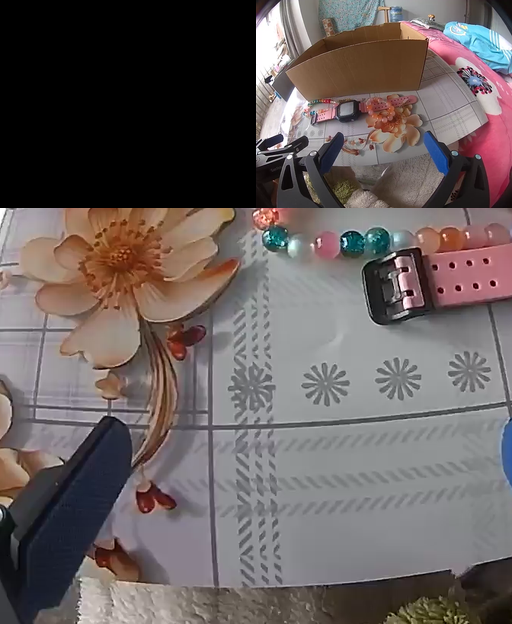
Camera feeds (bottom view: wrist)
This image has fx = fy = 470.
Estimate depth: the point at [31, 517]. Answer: ~8.3 cm
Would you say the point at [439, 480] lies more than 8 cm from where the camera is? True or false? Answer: true
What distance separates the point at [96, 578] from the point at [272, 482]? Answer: ~6.8 cm
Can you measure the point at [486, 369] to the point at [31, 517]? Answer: ~14.2 cm
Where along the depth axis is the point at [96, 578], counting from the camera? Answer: ~14.6 cm
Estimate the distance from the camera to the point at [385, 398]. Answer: ~14.9 cm
